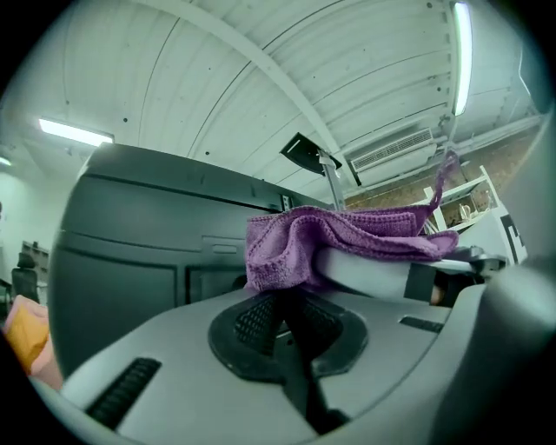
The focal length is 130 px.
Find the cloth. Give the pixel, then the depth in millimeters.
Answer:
(347,242), 74 millimeters

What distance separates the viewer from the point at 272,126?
1.30m

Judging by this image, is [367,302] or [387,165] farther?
[387,165]

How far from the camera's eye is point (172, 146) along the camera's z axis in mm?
1266

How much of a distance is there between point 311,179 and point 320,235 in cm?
242.7

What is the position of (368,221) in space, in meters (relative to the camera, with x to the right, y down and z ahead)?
(0.059, 0.001, 0.076)

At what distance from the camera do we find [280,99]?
39.98 inches

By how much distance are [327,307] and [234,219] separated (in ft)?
0.78

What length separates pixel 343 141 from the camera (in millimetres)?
1526

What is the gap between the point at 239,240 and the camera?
251 millimetres

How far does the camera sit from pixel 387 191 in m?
1.91

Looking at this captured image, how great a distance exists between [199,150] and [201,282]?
1.88m

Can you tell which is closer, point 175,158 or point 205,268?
point 205,268

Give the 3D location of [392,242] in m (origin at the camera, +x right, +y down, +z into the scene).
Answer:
(0.061, 0.012, 0.057)

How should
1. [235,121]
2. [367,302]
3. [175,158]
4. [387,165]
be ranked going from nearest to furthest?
[367,302], [175,158], [235,121], [387,165]

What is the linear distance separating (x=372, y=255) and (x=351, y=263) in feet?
0.04

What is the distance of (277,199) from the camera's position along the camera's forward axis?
0.38 metres

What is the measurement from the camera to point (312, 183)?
2432 mm
